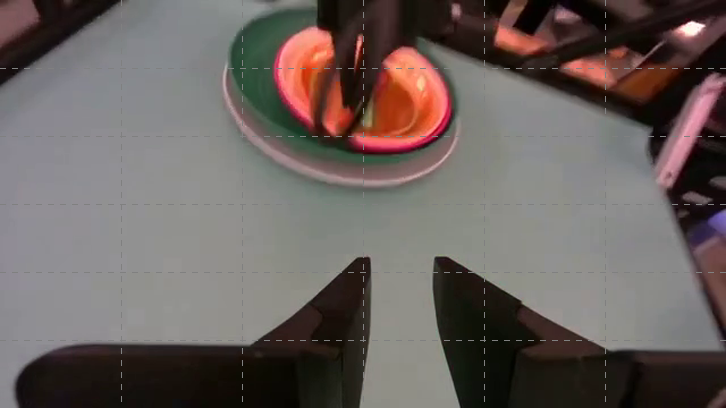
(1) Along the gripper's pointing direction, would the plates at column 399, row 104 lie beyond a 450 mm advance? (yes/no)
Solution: no
